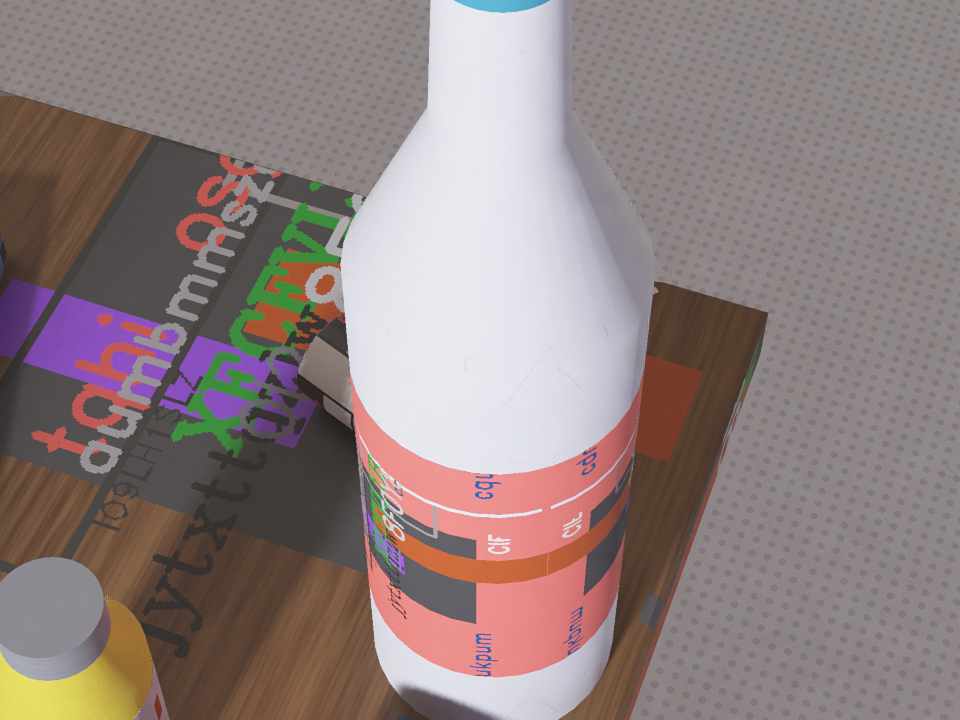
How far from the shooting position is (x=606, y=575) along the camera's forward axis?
0.57 metres

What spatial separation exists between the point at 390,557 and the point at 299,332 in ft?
0.56

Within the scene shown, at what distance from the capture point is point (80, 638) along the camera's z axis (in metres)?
0.52

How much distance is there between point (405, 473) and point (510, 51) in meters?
0.14

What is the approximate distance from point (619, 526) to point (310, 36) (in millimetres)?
1132

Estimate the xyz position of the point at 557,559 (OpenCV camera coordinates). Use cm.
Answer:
(2.1, 5.3, 53.2)

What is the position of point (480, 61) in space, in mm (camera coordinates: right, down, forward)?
(0, -61, 407)

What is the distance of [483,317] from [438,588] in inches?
4.64

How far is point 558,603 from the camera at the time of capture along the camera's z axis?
553 millimetres

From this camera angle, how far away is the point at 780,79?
1600 mm

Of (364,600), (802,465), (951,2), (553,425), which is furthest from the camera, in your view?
(951,2)

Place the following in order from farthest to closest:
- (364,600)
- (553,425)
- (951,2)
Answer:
(951,2) > (364,600) > (553,425)

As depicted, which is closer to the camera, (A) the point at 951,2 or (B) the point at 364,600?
(B) the point at 364,600

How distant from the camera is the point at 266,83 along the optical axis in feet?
5.24

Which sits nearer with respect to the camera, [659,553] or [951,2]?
[659,553]

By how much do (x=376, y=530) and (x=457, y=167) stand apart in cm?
14.6

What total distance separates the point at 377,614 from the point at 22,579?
4.51 inches

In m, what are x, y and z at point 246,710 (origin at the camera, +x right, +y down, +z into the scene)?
(-0.072, 0.108, 0.618)

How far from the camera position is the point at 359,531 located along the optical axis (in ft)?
2.15

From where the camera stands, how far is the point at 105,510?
659 millimetres

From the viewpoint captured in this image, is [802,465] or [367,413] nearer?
[367,413]

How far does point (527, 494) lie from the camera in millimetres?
499

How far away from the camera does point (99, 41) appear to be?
162.4 cm
